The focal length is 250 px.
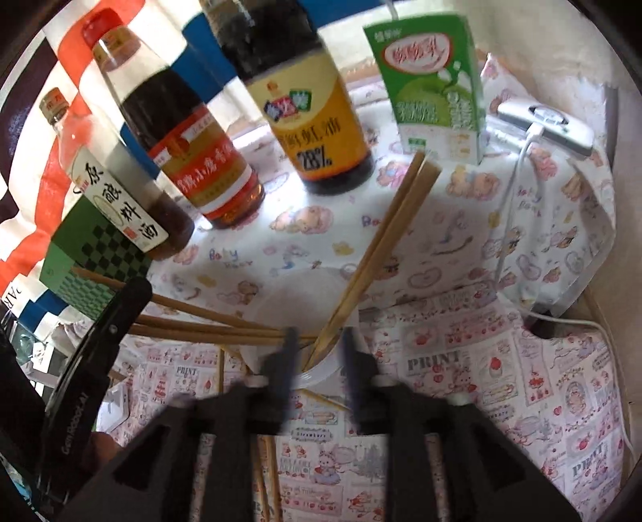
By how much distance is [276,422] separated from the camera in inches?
2.65

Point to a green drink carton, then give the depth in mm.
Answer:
[433,84], 107 mm

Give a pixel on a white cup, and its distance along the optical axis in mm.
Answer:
(324, 364), 150 mm

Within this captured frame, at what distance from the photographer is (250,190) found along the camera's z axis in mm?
198

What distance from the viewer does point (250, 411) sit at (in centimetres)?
6.9

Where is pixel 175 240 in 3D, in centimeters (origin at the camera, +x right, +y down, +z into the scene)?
(-15.1, -3.2, 22.5)

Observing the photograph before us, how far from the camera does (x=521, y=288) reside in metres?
0.21

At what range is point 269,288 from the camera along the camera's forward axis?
232 millimetres

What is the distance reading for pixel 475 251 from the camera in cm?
18.9

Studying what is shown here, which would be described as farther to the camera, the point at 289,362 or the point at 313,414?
the point at 313,414

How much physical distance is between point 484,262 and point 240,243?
0.736 feet

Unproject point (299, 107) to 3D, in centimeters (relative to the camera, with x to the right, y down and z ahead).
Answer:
(-1.2, -9.4, 11.8)

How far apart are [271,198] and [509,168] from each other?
198 millimetres

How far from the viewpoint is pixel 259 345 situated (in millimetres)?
185

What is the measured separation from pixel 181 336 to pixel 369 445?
0.608 feet

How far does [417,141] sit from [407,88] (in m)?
0.04

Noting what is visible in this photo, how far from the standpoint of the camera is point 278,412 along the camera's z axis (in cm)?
7.1

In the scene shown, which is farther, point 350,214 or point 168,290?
point 168,290

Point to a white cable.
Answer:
[534,131]
